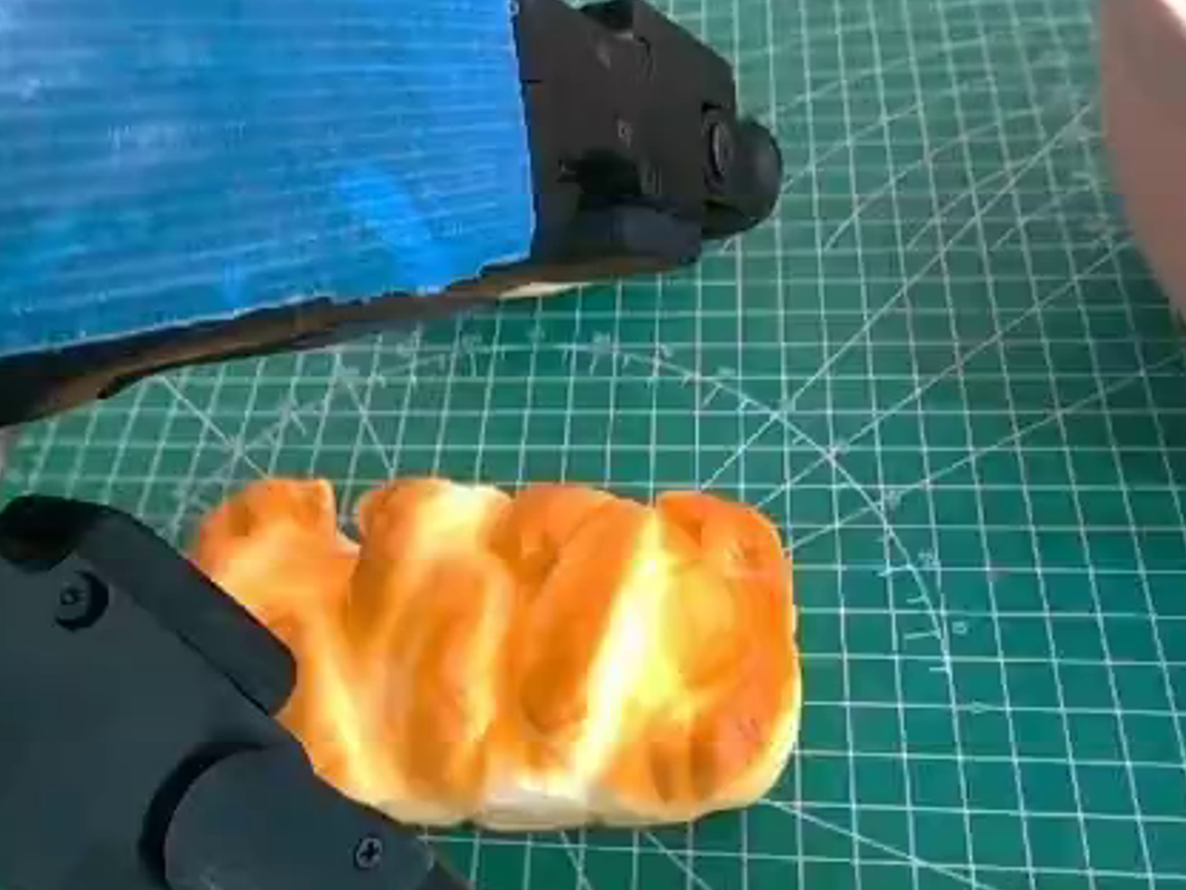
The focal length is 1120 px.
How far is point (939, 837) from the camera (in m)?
0.19
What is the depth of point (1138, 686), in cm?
20.4
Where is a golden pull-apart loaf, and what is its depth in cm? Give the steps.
Location: (545, 654)
Opposite edges: (497, 489), (497, 825)
Size in pixels = 825 - 489 = 336 px
True size ≈ 5.8 cm
Depth = focal length · true size / size in pixels = 1120 · 5.8 / 336 = 19.3 cm
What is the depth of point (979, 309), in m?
0.26
